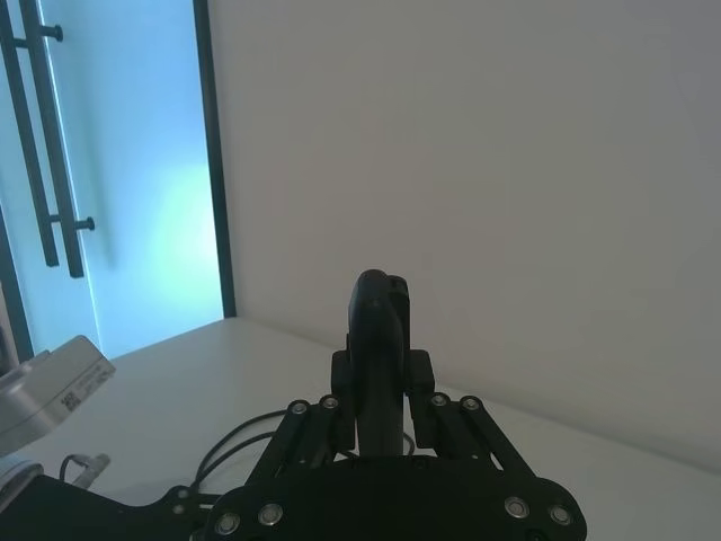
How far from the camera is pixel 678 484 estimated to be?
1.201 ft

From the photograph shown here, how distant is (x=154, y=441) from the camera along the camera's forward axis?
427 millimetres

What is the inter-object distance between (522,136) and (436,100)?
103 mm

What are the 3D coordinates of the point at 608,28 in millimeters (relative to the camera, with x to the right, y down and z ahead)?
(213, -206, 373)

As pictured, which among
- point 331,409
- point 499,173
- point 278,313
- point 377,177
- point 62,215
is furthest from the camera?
point 62,215

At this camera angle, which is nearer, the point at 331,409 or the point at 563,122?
the point at 331,409

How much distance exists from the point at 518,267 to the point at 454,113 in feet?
0.578

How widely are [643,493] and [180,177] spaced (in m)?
0.795

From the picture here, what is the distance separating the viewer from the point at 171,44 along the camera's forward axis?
74.7 cm

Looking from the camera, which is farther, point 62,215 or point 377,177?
point 62,215

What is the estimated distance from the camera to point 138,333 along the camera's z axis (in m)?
1.021

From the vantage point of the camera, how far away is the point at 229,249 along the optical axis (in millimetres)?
745

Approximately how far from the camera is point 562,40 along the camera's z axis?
0.396m

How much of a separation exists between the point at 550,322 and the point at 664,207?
14.7cm

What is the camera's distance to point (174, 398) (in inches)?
19.50

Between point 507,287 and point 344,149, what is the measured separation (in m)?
0.263

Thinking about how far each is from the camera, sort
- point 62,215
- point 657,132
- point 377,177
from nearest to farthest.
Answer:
point 657,132, point 377,177, point 62,215

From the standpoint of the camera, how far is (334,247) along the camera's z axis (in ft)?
1.994

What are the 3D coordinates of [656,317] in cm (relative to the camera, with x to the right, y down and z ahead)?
(26.8, 4.2, 39.6)

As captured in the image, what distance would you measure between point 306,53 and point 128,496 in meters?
0.524

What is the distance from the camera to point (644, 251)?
1.280 feet

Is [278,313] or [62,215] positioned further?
[62,215]

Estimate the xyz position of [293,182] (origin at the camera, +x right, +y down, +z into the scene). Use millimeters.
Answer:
(-92, -126, 627)
